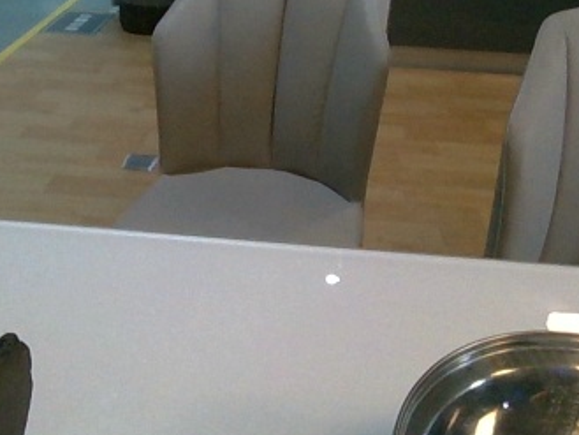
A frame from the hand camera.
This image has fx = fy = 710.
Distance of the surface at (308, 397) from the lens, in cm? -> about 60 cm
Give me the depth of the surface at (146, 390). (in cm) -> about 59 cm
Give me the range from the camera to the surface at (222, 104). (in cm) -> about 146 cm
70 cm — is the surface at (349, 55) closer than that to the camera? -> no
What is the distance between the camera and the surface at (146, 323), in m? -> about 0.67 m
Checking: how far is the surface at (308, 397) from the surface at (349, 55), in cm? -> about 87 cm
